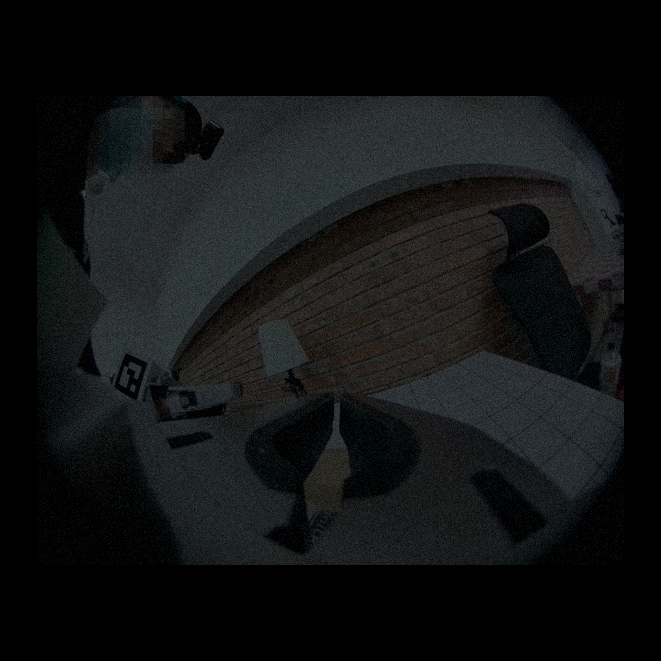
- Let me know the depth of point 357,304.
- 51.0 cm
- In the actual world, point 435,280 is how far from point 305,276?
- 51.5 cm
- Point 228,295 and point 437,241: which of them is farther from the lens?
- point 228,295
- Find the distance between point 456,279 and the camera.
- 39.0 cm
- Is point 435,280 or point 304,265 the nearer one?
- point 435,280
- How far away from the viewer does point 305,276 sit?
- 57.6 cm
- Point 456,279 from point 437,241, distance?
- 16.0 cm
